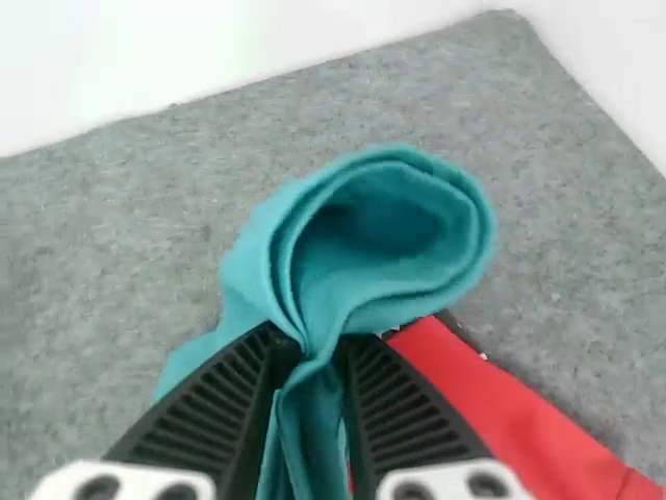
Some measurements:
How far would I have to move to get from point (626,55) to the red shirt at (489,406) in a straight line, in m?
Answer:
Roughly 0.397 m.
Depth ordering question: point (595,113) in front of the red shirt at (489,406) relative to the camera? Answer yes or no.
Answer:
No.
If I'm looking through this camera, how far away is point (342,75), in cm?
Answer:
Roughly 43.7 cm.
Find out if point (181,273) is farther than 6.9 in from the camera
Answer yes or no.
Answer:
Yes.
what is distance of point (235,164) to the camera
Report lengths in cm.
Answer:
Roughly 38.4 cm.
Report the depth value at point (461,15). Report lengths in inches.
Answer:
Roughly 18.9 in.
